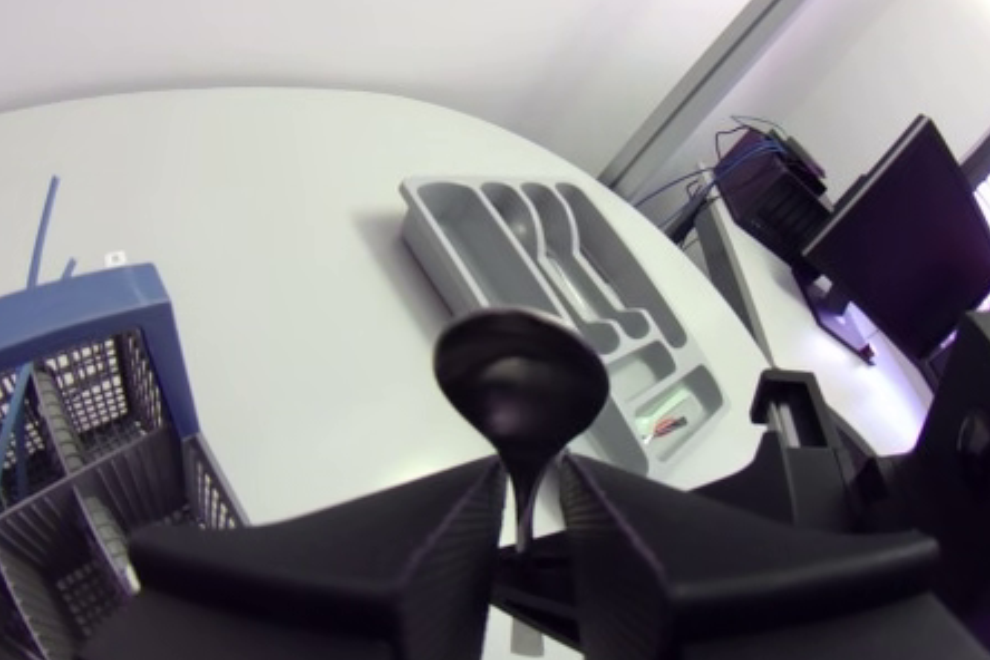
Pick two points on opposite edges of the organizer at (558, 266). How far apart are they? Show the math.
Real size: about 38.6 cm
Opposite edges: (448, 179), (700, 435)
Apparent size = sqrt((700 - 448)^2 + (435 - 179)^2) = 359 px
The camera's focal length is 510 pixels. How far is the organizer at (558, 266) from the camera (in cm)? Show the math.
Distance from the camera = focal length * real size / apparent size = 510 * 38.6 / 359 = 54.8 cm
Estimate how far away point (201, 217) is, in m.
0.36
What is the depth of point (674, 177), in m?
1.30
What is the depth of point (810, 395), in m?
0.14
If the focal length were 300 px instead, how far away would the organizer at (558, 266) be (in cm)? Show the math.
Distance from the camera = focal length * real size / apparent size = 300 * 38.6 / 359 = 32.3 cm
